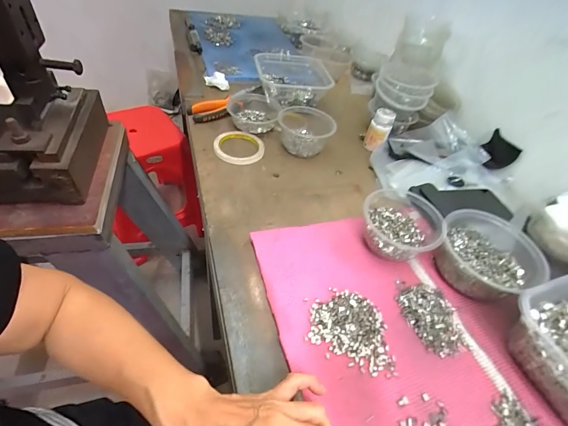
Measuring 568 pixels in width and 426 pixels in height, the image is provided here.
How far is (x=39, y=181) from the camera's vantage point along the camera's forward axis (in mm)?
440

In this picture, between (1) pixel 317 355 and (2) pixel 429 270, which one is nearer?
(1) pixel 317 355

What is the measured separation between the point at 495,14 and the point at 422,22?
0.14m

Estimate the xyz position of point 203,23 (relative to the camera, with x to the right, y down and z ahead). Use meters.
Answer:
(-0.272, -0.643, 1.009)

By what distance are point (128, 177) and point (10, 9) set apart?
40.7cm

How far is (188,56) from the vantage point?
0.86 metres

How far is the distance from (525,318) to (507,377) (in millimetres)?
77

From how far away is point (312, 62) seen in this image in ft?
2.38

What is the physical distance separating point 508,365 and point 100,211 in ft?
2.06

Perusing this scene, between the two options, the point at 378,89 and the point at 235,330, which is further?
the point at 378,89

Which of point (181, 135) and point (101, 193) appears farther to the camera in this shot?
point (181, 135)

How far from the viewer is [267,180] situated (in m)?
0.55

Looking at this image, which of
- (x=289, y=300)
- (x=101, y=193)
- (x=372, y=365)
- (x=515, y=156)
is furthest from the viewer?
(x=515, y=156)

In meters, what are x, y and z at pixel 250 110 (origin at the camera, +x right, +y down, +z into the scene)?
(-0.074, -0.225, 0.656)

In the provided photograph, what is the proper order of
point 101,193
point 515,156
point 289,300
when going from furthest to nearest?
point 515,156 → point 101,193 → point 289,300

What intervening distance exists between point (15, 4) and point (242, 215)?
395 millimetres

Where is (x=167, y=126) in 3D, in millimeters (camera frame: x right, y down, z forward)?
(-409, -304, 1042)

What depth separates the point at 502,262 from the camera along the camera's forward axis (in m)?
0.44

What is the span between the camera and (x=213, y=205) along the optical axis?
48.7cm

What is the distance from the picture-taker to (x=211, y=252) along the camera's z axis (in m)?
0.43

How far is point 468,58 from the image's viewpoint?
0.68 m

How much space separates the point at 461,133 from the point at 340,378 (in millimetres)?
596

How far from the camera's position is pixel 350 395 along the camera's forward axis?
31.6 centimetres
